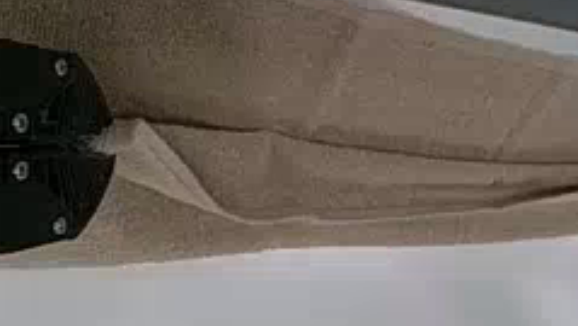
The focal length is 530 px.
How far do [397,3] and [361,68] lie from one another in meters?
0.045

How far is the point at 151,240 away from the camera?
1.096ft

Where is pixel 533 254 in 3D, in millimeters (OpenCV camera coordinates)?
(282, 106, 609)

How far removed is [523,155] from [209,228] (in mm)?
278

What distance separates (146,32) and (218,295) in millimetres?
229

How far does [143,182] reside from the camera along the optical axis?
11.98 inches

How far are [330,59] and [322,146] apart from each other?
0.065 m

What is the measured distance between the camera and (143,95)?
0.290m

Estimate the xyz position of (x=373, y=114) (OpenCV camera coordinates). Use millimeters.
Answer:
(58, -33, 358)

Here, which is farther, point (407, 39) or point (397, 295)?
point (397, 295)

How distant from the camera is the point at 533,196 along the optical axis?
18.84 inches

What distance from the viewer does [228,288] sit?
415 mm

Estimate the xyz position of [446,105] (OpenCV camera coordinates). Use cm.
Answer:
(11.3, -4.2, 37.9)

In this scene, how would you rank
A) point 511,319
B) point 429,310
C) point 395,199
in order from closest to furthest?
point 395,199 < point 429,310 < point 511,319

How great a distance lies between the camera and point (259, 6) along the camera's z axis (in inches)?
10.95

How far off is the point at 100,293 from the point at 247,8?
0.715ft

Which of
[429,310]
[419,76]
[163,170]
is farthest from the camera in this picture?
[429,310]

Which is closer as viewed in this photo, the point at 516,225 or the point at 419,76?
the point at 419,76

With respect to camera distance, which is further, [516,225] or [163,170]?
[516,225]

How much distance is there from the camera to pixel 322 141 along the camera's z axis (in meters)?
0.358

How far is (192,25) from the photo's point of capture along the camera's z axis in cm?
27.2

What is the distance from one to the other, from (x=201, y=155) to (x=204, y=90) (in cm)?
3.9

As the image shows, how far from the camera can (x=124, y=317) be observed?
388 mm
